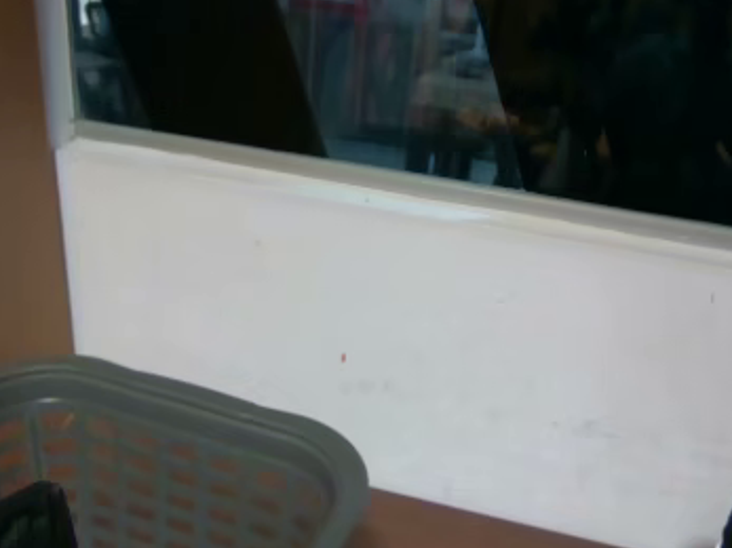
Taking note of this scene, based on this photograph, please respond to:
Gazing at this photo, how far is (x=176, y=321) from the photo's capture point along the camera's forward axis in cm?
80.8

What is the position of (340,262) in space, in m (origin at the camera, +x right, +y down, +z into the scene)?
(-0.026, -0.012, 0.727)

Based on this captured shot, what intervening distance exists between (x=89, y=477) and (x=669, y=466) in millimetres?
564

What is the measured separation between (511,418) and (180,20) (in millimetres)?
548

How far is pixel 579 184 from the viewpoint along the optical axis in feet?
2.213

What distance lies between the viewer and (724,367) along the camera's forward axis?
656 millimetres

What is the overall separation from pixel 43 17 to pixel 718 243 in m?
0.706

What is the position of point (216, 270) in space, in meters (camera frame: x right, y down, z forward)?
(-0.166, -0.004, 0.770)

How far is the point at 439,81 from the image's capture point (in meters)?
0.673

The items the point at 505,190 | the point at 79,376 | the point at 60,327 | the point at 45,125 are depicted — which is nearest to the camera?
the point at 79,376

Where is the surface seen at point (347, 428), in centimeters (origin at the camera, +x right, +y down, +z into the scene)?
(-2.2, 18.0, 79.7)

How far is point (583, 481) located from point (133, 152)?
60.6cm

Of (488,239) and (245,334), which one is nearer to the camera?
(488,239)

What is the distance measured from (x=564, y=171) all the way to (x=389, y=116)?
0.184 metres

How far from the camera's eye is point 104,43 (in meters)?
0.749

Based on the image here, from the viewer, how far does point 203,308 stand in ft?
2.600

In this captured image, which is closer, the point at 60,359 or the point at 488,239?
the point at 60,359

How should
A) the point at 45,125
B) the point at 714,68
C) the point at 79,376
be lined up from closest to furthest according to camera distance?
the point at 79,376
the point at 714,68
the point at 45,125

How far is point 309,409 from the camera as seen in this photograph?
2.632 feet

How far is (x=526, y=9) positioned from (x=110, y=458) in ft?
1.727

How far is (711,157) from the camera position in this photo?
0.634 meters

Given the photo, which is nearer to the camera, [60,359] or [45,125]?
[60,359]

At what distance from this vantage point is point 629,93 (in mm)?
633
